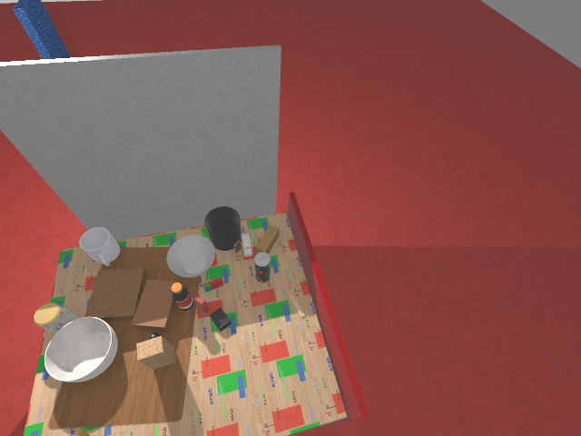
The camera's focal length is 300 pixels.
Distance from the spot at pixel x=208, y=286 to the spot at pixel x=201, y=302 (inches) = 3
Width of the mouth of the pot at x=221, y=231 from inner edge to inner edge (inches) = 5
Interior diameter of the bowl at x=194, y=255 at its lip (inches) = 6
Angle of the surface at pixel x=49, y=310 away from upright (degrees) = 90
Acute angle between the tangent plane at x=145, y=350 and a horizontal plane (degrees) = 0
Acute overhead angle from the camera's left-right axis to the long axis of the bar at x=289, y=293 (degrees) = 60
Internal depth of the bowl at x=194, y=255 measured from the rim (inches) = 3
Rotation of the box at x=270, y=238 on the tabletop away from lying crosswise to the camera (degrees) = 65
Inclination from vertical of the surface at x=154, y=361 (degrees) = 0
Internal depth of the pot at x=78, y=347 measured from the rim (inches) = 3
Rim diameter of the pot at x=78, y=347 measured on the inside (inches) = 6
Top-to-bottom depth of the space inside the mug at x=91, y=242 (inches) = 4
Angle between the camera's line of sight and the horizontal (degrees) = 54
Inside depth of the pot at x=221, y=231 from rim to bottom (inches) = 4
